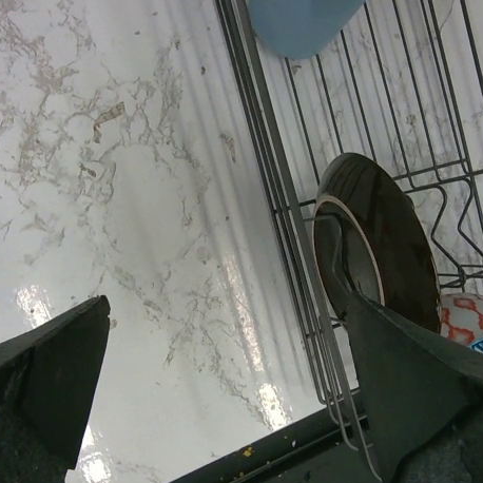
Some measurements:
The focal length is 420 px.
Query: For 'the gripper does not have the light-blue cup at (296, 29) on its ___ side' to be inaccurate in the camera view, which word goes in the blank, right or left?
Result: Right
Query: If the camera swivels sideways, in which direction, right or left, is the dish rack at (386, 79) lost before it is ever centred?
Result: Left
